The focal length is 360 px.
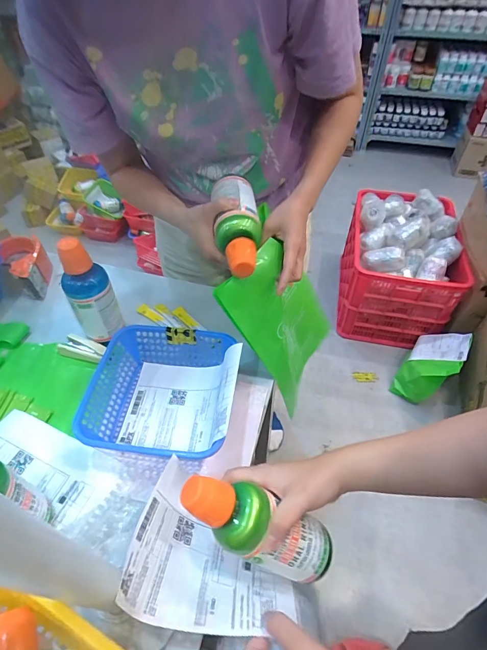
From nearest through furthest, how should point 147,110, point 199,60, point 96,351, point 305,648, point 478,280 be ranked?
point 305,648 → point 199,60 → point 147,110 → point 96,351 → point 478,280

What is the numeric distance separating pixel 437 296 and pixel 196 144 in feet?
3.726

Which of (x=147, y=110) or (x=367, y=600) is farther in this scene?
(x=367, y=600)

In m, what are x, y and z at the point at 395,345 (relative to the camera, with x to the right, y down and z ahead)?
(0.660, 0.087, 1.577)

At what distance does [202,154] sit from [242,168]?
0.068 metres

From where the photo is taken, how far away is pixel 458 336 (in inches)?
53.71

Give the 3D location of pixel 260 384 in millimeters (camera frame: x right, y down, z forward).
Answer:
(28, 95, 590)

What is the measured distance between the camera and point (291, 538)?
0.376 meters

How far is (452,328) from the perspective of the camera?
4.745 ft

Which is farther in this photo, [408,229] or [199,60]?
[408,229]

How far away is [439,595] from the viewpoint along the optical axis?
1.029 m

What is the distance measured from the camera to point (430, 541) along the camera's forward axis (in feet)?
3.545

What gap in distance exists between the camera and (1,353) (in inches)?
24.11

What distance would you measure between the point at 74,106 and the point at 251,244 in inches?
12.50

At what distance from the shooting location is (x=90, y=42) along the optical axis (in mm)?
448

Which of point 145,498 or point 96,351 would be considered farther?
point 96,351

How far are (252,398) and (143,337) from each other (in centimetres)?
19.7

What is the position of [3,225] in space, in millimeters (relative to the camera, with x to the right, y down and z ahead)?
(-1271, -529, 1931)

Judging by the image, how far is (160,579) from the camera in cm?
37.9

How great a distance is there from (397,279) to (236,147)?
98.8 centimetres

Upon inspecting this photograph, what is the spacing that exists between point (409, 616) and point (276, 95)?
1.288m

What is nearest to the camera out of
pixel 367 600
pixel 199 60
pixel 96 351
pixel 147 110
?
pixel 199 60

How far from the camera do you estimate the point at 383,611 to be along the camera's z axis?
100.2cm
